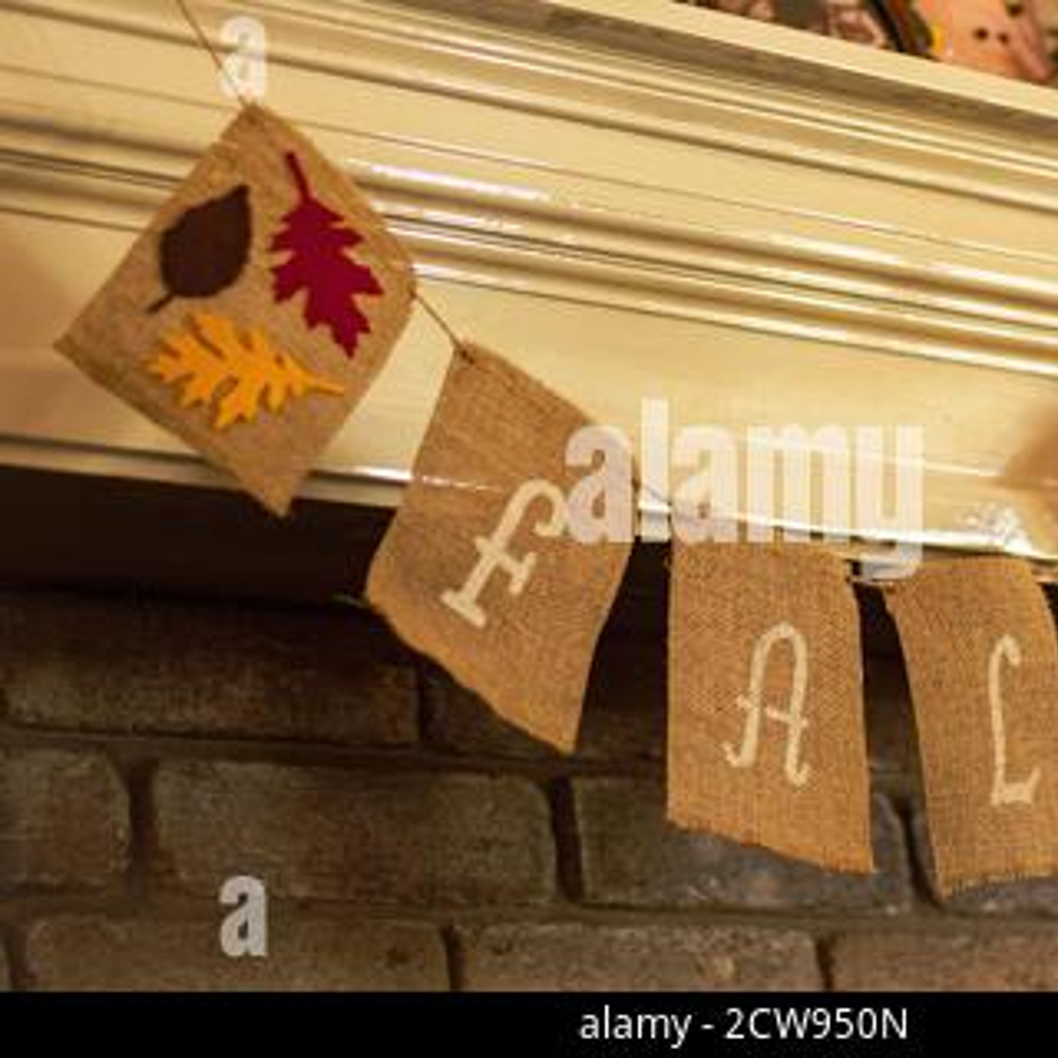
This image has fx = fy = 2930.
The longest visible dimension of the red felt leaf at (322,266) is 0.09 m.
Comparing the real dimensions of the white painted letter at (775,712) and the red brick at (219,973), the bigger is the red brick.
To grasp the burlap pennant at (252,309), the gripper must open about 0.12 m.
